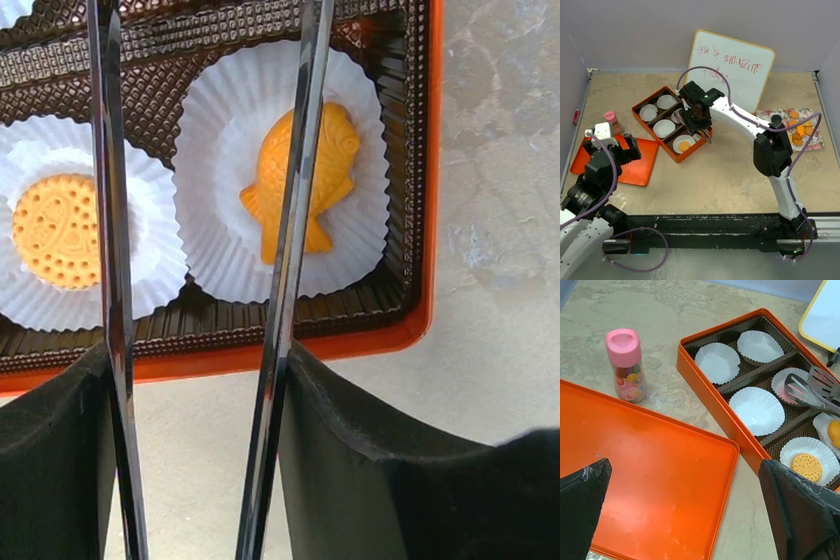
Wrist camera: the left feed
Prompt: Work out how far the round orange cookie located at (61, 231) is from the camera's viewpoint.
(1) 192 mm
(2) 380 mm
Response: 1

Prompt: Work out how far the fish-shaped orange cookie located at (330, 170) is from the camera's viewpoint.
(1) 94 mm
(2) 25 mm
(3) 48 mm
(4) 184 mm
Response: 4

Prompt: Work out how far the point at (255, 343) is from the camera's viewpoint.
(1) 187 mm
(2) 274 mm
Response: 1

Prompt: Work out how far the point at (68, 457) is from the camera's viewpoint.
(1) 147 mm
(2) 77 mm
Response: 2

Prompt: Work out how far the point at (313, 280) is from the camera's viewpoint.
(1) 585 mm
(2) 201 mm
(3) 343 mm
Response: 2

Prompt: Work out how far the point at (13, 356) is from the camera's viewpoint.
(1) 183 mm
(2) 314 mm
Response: 1

